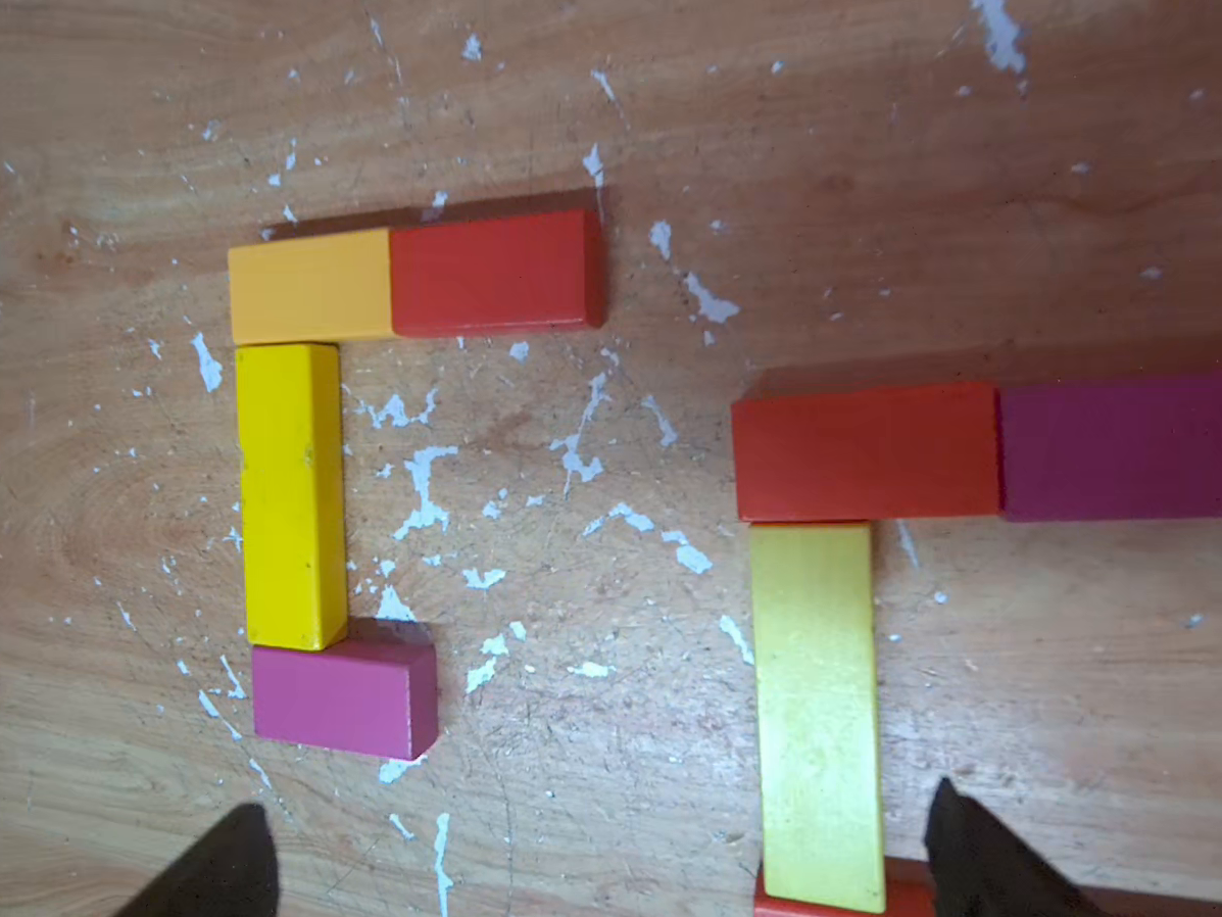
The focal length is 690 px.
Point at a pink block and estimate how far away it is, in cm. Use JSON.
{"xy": [354, 697], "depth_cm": 21.3}
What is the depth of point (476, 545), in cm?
21.4
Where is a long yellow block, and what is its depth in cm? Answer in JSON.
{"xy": [811, 561], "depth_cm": 16.8}
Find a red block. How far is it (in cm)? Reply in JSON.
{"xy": [497, 276], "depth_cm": 19.0}
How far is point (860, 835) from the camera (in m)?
0.17
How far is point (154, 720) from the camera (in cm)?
26.0
